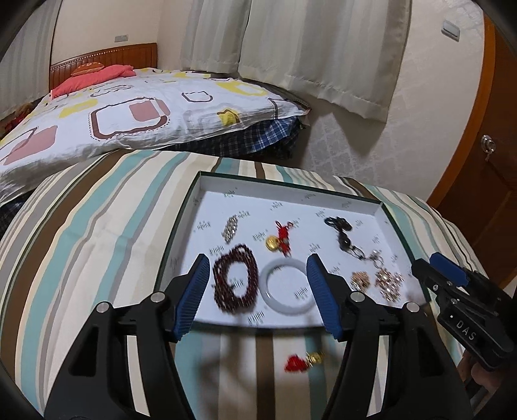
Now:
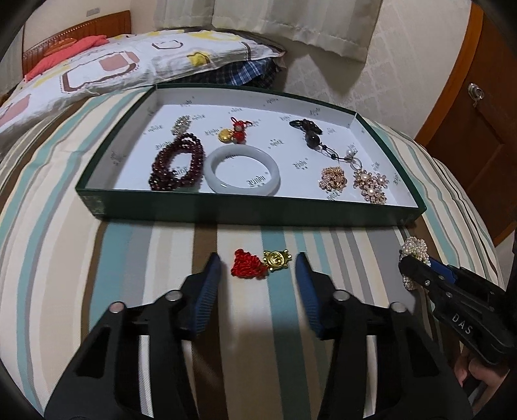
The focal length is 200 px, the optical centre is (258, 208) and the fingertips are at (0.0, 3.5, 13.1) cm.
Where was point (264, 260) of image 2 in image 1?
[307, 360]
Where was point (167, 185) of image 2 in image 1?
[231, 303]
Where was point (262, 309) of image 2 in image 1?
[303, 385]
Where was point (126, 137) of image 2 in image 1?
[180, 237]
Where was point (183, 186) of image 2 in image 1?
[246, 306]
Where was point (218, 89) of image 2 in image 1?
[261, 184]
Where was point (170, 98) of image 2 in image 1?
[213, 186]
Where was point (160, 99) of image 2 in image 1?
[203, 186]
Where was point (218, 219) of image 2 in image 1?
[274, 333]
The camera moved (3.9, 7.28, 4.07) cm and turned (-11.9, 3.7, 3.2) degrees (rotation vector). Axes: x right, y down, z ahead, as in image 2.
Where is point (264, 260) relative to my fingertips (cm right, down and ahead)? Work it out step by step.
In image 1: (307, 360)
Lens distortion: too large to triangulate
Depth ≈ 13.6 cm
Right of the camera = (x − centre x) × depth / focal length = (264 − 258) × 13.6 / 200 = 0.4 cm
Down from the camera = (y − centre y) × depth / focal length = (260 − 208) × 13.6 / 200 = 3.5 cm
From the fingertips = (right, down, depth) − fingertips = (0.4, 3.5, 13.6) − (0.0, 3.5, 13.1) = (0.4, 0.0, 0.5) cm
Between the fingers? yes
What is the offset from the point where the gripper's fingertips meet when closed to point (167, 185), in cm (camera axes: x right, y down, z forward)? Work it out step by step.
In image 1: (231, 303)
Lens distortion: too large to triangulate
Depth ≈ 14.5 cm
Right of the camera ≈ -7.2 cm
Down from the camera ≈ -1.8 cm
From the fingertips = (right, down, depth) − fingertips = (-7.2, -1.8, 14.5) − (0.0, 3.5, 13.1) = (-7.2, -5.3, 1.4) cm
Between the fingers? no
